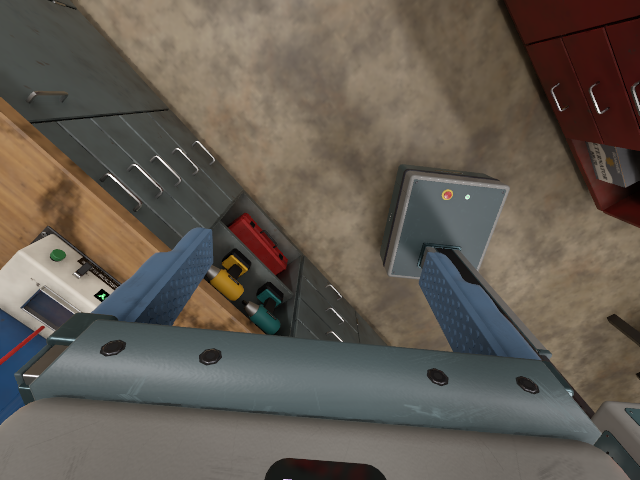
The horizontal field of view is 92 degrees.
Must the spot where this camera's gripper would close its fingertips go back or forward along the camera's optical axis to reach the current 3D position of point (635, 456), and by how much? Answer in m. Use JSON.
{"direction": "forward", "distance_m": 0.264}

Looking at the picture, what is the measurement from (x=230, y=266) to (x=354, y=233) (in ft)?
2.521

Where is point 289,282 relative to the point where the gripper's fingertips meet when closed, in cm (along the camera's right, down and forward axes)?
(-14.2, 19.0, 128.4)

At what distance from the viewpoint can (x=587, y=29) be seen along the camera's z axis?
943 mm

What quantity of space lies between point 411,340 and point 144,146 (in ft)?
6.010

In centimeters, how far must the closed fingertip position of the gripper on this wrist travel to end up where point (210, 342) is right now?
9.7

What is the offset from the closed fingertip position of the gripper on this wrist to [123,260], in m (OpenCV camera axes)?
(-0.471, 0.040, 0.578)

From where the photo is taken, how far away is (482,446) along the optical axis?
55 millimetres

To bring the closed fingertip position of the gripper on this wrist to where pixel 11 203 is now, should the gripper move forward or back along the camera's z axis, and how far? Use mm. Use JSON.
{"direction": "forward", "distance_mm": 520}

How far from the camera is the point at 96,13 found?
129.6 cm

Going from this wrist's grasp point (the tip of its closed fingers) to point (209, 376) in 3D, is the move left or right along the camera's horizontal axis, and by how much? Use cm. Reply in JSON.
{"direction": "left", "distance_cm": 2.2}

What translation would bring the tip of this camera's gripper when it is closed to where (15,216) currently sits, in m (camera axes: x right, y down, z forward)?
(-0.685, -0.062, 0.533)

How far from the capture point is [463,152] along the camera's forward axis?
1.521 metres

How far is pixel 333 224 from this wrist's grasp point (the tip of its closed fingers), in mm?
1530

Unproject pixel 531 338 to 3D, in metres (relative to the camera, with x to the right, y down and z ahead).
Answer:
(0.622, 0.289, 0.909)

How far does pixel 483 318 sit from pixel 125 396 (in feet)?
0.361

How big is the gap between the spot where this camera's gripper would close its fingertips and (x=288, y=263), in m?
1.502

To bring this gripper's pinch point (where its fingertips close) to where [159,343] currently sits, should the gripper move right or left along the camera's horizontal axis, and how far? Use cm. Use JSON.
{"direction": "left", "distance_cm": 3.5}

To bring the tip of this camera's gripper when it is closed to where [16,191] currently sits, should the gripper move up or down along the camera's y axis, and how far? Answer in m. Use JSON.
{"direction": "up", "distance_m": 0.114}

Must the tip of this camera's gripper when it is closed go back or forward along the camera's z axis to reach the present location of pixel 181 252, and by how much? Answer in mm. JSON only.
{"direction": "back", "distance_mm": 33}
